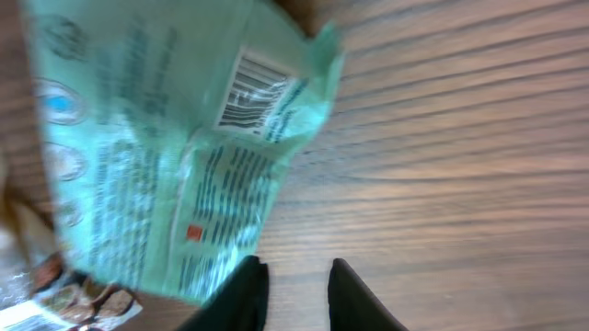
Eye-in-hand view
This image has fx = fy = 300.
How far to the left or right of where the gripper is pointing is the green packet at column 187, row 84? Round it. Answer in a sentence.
In the left-right direction, the green packet at column 187, row 84 is displaced from the claw by 3cm left.

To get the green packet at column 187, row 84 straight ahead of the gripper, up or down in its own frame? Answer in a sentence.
In the gripper frame, the vertical direction toward the green packet at column 187, row 84 is up.

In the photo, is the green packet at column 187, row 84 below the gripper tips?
No.

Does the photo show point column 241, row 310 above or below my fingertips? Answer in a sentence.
In the photo, point column 241, row 310 is below the fingertips.

